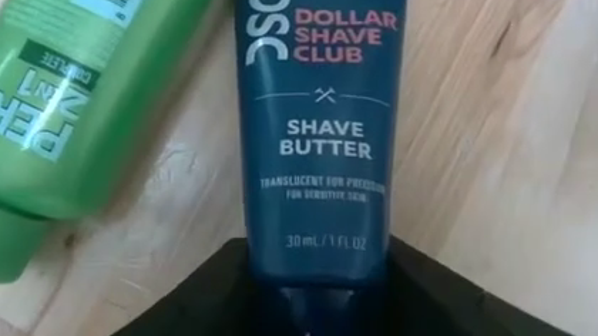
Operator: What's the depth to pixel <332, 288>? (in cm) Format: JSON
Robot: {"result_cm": 8.5}
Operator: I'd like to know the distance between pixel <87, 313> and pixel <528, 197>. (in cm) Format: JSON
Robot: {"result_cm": 10.8}
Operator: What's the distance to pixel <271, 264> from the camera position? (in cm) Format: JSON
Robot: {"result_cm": 8.6}
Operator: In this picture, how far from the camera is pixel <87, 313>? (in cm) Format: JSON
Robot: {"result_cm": 10.2}
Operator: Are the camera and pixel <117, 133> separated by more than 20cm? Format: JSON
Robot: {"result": false}
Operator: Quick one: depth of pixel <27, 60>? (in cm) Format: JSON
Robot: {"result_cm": 8.2}
